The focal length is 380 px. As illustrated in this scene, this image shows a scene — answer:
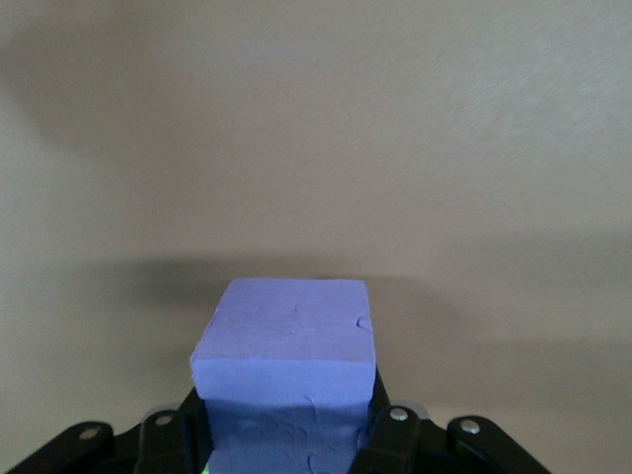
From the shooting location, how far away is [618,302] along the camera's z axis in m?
0.19

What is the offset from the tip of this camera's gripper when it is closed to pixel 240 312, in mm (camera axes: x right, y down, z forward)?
(-20, -31, -14)

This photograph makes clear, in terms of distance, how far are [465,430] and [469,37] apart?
0.558 ft

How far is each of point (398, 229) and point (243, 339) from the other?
0.339 ft

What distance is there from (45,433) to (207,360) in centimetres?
23.3

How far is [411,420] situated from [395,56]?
0.16 meters

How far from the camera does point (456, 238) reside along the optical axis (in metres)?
0.20

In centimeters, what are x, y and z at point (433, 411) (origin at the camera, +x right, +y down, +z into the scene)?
(6.4, 9.7, 21.4)

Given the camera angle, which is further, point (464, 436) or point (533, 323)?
point (533, 323)

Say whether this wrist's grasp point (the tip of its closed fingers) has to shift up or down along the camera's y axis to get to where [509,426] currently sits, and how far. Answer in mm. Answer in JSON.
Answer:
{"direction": "down", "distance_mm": 43}

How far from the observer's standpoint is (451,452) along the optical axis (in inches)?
4.06

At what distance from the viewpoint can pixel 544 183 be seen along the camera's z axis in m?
0.19

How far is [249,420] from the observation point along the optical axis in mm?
129

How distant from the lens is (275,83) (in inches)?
7.79

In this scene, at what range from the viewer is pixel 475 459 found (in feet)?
0.31

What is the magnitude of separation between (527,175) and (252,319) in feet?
0.49

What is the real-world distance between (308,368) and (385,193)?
0.348 feet

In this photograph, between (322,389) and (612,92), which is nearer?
(322,389)

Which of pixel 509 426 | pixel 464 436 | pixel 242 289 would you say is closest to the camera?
pixel 464 436

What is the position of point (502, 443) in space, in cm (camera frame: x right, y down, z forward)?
(4.8, 5.3, 9.8)

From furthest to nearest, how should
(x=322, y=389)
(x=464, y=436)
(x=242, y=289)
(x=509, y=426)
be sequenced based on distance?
1. (x=509, y=426)
2. (x=242, y=289)
3. (x=322, y=389)
4. (x=464, y=436)

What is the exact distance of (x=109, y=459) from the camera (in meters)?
0.10

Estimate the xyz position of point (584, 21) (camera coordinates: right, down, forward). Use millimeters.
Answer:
(121, -99, 172)

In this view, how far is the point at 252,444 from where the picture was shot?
13.3 centimetres

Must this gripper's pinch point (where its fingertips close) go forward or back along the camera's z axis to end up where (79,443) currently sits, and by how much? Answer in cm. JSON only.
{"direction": "back", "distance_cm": 6.3}

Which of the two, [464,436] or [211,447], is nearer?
[464,436]

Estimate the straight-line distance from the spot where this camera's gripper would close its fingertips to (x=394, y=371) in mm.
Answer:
75
